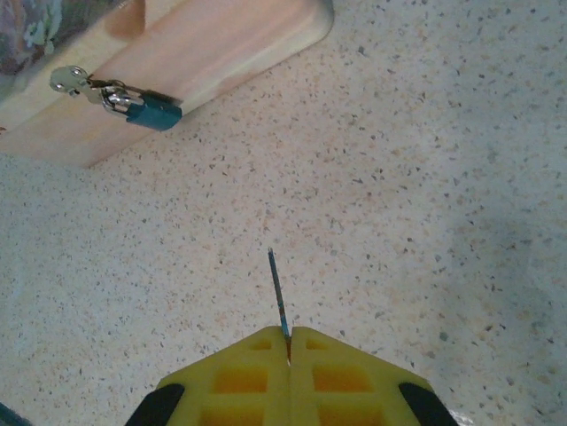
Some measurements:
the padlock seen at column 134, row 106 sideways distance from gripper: left 9cm
